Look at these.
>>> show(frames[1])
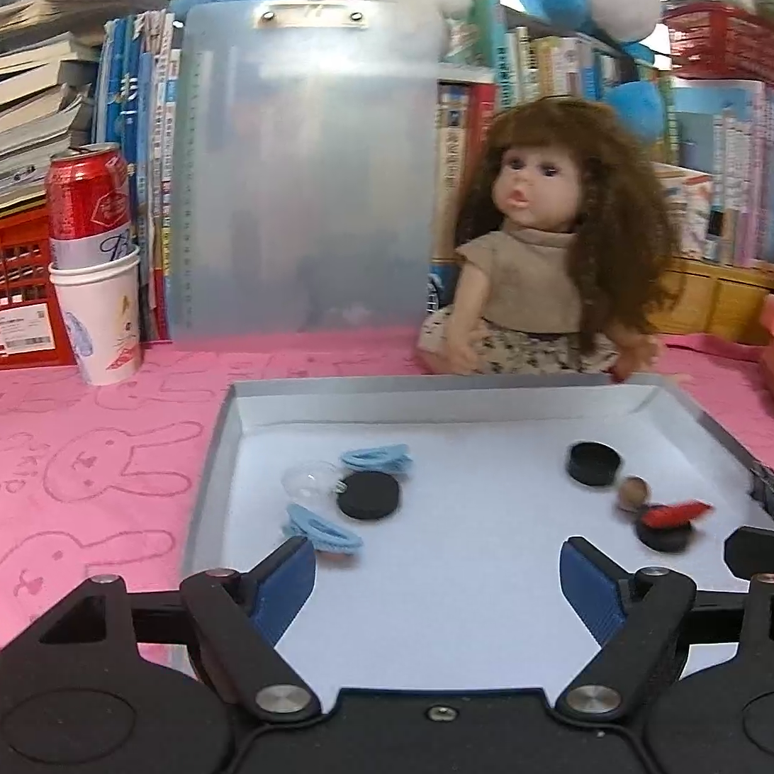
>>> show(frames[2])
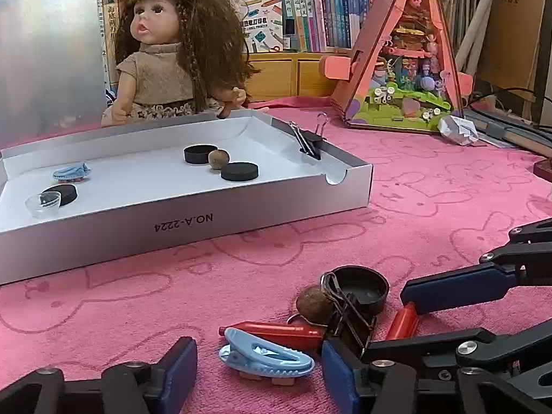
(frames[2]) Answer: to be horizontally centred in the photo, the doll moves right.
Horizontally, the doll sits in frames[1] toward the right.
